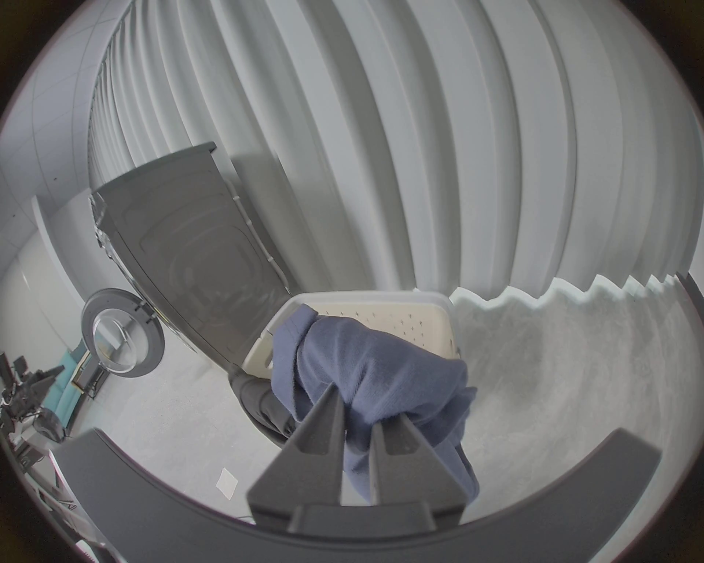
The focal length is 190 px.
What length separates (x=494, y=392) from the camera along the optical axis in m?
0.42

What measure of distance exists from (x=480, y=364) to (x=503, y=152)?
0.62 m

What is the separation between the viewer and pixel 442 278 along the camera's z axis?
0.67 meters

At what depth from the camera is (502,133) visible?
324 mm

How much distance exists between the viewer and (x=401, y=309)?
1.247ft

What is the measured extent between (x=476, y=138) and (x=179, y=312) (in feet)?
2.98

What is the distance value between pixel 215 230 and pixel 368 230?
502mm

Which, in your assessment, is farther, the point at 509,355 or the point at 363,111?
the point at 509,355

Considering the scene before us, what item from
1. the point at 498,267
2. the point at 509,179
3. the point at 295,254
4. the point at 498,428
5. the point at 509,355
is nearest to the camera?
the point at 498,428

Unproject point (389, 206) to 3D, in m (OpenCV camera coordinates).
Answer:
(0.116, -0.239, 0.585)

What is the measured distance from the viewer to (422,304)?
348 millimetres

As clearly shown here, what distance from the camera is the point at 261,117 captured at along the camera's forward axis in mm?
451

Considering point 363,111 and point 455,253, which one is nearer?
point 363,111

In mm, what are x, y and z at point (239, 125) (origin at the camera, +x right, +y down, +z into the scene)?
(-422, -580, 516)

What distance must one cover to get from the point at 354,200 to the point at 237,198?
40.4cm

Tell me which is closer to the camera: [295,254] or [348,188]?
[348,188]

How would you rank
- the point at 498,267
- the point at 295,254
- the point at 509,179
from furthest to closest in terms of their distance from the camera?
the point at 295,254
the point at 498,267
the point at 509,179

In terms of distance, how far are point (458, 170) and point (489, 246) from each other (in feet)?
0.84

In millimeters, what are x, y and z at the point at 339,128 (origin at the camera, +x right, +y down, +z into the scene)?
(-40, -437, 453)

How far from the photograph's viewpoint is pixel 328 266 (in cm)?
78.4

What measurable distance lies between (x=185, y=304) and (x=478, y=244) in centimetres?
90.0

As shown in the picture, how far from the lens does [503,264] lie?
21.74 inches

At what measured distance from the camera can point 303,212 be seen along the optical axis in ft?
2.15
